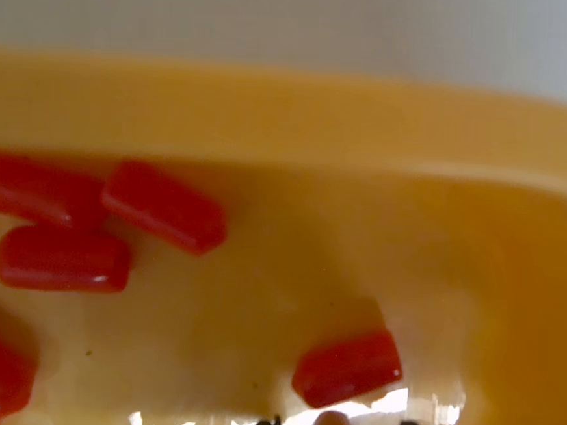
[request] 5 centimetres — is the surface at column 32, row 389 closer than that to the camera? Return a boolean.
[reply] false
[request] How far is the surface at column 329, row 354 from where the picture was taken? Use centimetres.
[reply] 9.9 centimetres
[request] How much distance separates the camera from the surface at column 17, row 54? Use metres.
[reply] 0.092 metres
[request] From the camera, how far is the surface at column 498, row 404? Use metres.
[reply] 0.100 metres
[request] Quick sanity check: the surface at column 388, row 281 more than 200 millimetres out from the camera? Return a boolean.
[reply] false
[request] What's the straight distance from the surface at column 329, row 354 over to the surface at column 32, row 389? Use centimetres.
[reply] 6.7 centimetres
